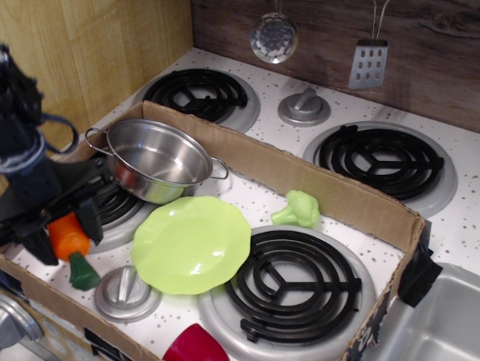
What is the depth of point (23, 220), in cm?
40.6
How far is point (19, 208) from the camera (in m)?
0.40
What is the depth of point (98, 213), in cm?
42.2
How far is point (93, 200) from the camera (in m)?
0.41
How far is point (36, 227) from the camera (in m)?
0.42
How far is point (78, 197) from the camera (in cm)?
41.1
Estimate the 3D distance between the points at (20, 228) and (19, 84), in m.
0.11
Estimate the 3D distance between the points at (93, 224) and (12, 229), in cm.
5.8
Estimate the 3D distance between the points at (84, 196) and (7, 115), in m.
0.10
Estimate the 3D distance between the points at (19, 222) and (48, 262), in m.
0.05
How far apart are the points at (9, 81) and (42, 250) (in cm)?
14.7
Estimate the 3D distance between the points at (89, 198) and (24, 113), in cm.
8.4
